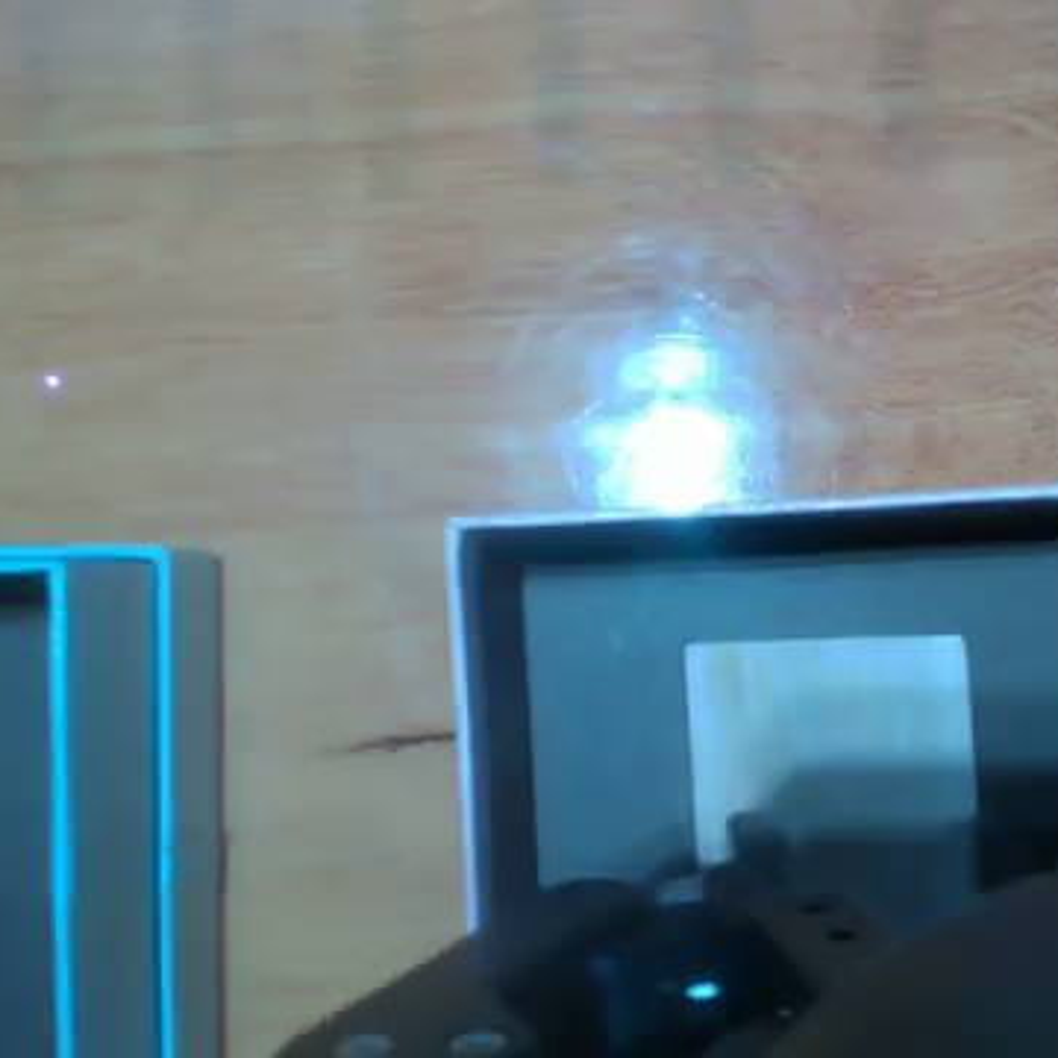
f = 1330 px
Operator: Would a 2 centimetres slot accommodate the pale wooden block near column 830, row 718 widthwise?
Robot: nope
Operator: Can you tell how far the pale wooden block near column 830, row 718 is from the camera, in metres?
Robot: about 0.362 metres
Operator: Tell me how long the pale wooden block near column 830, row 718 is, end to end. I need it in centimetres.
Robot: about 7.6 centimetres
